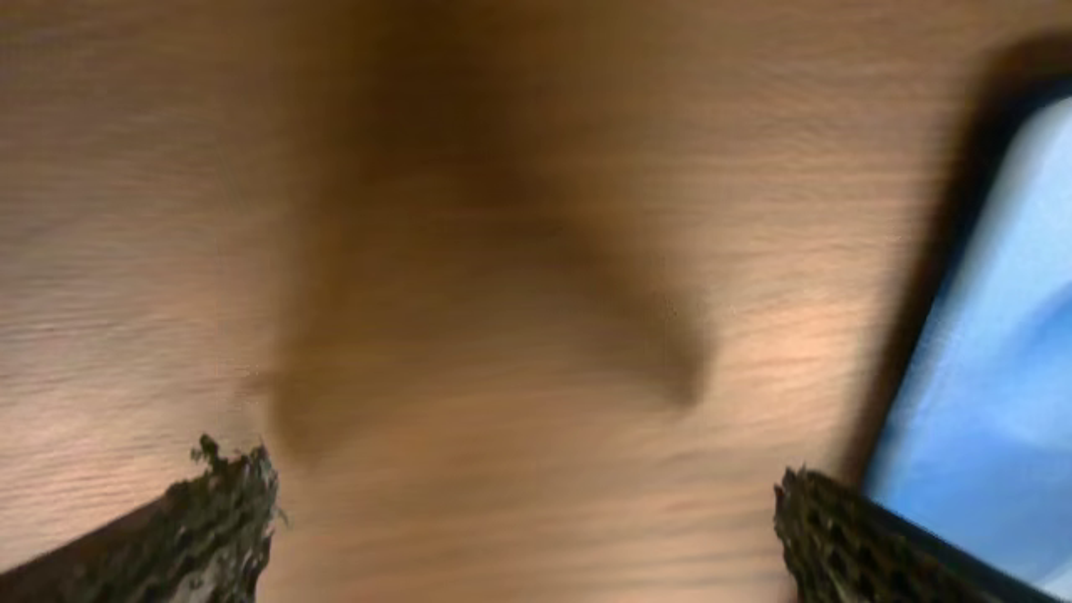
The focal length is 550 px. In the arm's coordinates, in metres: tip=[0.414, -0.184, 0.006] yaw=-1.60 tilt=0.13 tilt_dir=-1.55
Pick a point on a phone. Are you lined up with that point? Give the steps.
Phone: at (968, 474)
Spot straight below the gripper: (522, 438)
Error right in the picture ≈ 0.103 m
Error up in the picture ≈ -0.017 m
Picture right, in the arm's axes = (cos(yaw), sin(yaw)) = (cos(-1.60), sin(-1.60)) = (-0.029, -1.000)
Picture up, in the arm's axes = (-sin(yaw), cos(yaw)) = (1.000, -0.029)
Move = error right × picture right + error up × picture up = 0.103 × (-0.029, -1.000) + (-0.017) × (1.000, -0.029) = (-0.020, -0.103) m
Target = tip + move = (0.414, -0.184) + (-0.020, -0.103) = (0.394, -0.287) m
Distance to move = √((-0.020)² + (-0.103)²) = 0.105 m
Lined up (within 0.02 m)? 0.105 ≥ 0.02, so no
